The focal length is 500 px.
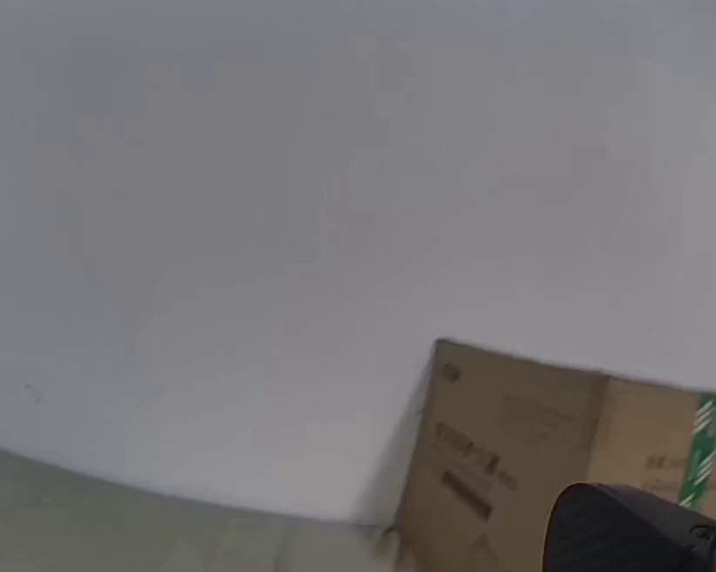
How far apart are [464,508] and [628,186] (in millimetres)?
1065

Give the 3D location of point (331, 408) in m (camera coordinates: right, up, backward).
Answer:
(-0.058, -0.292, -1.160)

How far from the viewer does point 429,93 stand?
1.224m

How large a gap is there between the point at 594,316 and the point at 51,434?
1468 mm

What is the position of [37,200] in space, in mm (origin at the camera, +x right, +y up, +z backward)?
(-742, 196, -976)

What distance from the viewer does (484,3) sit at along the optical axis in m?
1.269

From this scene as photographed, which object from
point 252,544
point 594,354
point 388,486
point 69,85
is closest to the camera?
point 252,544

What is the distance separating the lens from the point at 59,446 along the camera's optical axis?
3.227 ft

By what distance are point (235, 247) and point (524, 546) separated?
0.847 m

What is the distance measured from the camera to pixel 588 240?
134.7 cm

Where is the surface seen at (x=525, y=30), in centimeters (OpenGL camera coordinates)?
(52.1, 73.5, -129.9)

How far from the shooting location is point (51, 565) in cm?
58.5

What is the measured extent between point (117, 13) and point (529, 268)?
1.264 meters

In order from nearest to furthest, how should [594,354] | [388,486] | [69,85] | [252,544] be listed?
[252,544]
[69,85]
[388,486]
[594,354]

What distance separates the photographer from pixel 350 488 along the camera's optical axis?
46.13 inches

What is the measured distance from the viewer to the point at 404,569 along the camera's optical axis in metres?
0.942

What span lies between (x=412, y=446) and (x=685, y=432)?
0.684 metres

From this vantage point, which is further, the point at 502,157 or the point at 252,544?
the point at 502,157

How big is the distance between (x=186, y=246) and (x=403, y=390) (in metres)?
0.625

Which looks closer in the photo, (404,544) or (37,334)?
(37,334)

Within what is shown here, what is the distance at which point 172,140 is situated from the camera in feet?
3.486

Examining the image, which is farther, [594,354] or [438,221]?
[594,354]

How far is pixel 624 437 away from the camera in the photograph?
64.8cm
